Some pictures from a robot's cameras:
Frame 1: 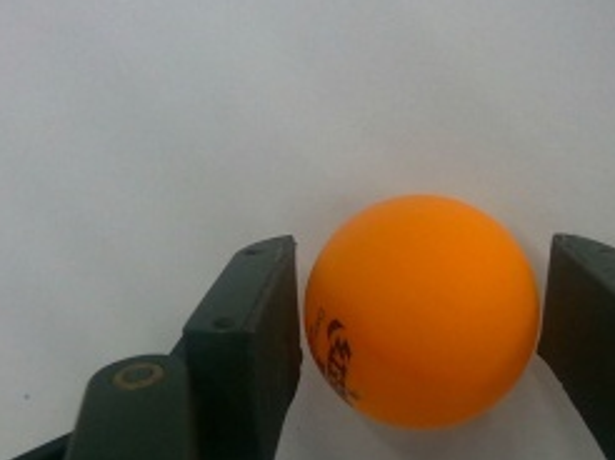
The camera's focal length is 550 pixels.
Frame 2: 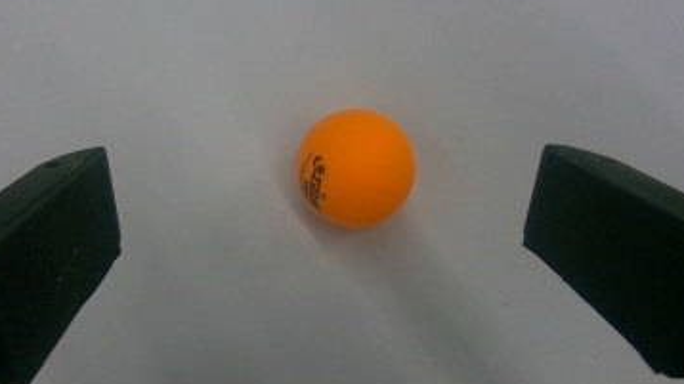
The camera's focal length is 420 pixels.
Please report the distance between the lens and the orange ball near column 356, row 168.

12.7 cm.

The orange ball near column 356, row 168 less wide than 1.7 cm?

No.

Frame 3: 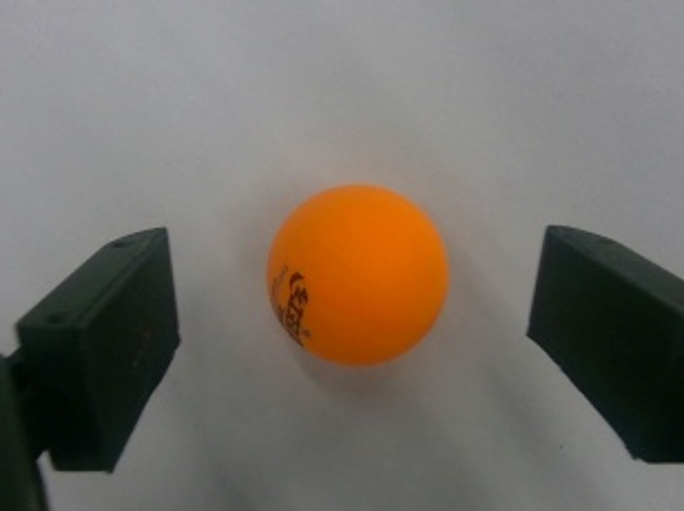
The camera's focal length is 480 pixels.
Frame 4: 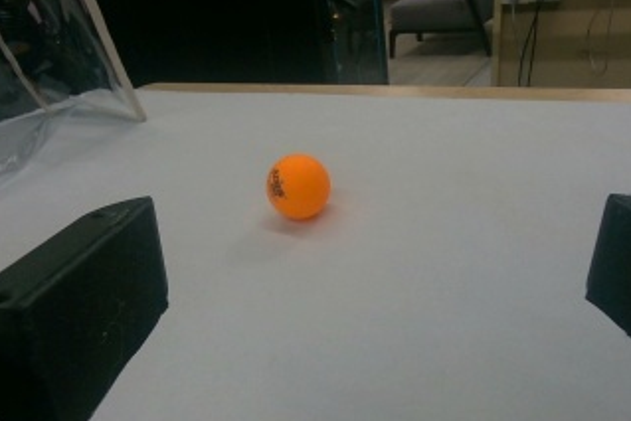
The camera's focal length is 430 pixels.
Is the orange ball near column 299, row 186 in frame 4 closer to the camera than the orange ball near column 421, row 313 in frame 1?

No.

